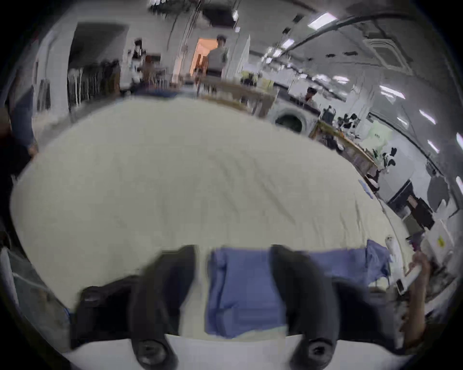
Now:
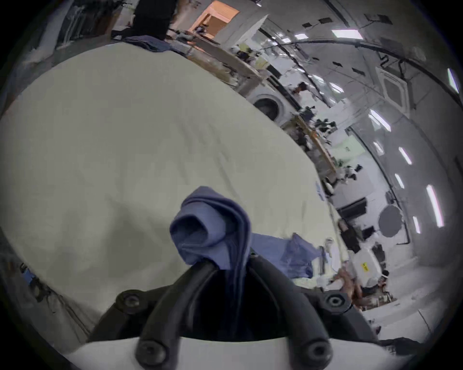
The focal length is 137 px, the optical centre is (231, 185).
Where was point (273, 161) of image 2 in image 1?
[315, 172]
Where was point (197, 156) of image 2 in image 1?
[243, 186]
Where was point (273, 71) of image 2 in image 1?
[280, 86]
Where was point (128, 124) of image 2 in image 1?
[166, 167]
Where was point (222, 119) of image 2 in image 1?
[255, 145]
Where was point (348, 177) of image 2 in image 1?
[388, 165]
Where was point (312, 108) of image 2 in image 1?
[329, 108]
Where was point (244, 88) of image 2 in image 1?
[261, 110]
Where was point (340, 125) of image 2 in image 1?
[361, 115]
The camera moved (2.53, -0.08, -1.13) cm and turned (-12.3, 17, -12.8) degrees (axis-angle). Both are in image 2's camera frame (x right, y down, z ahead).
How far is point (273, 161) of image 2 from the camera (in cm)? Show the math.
Same point in image 1: (315, 172)
Lens distortion: too large to triangulate
Depth by eye ≈ 65.3 cm
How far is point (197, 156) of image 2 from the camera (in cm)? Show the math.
Same point in image 1: (243, 186)
Lens distortion: small
With the camera's turn undone = (243, 186) rotated by (12.3, -17, 12.8) degrees = (205, 154)
Parallax in x = 205 - 197 = 8 px, too small to triangulate
Depth by eye ≈ 34.8 cm
